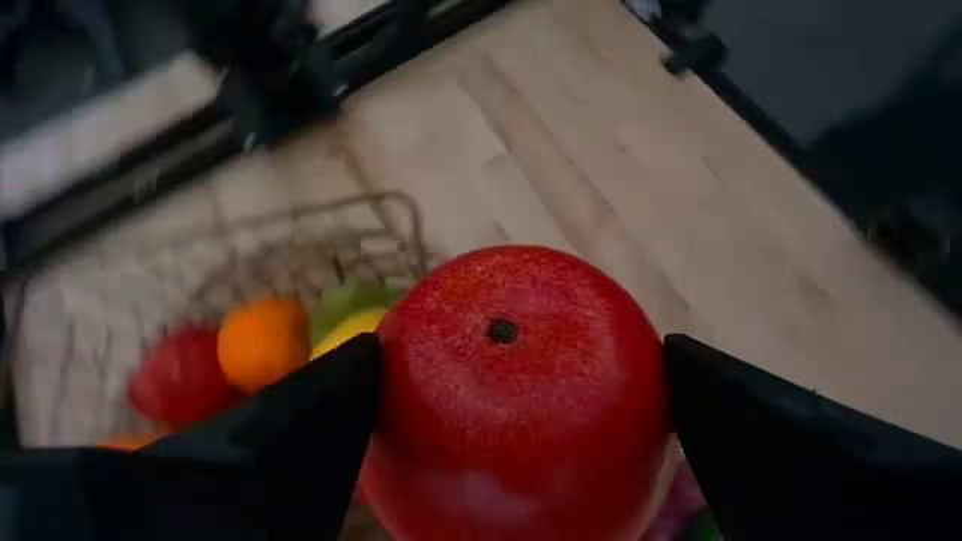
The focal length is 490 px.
<question>Does moving the orange fruit located at (x=262, y=338) to the image centre require decreasing its x-coordinate?</question>
<answer>no</answer>
<question>Which way in the image should the red apple located at (x=519, y=448) be dragged so it ends up nearer the orange fruit located at (x=262, y=338), left or right?</question>
<answer>left</answer>
<question>Would the red apple located at (x=519, y=448) lead if the red apple located at (x=519, y=448) and the orange fruit located at (x=262, y=338) got reeled in toward the camera together?</question>
<answer>yes</answer>
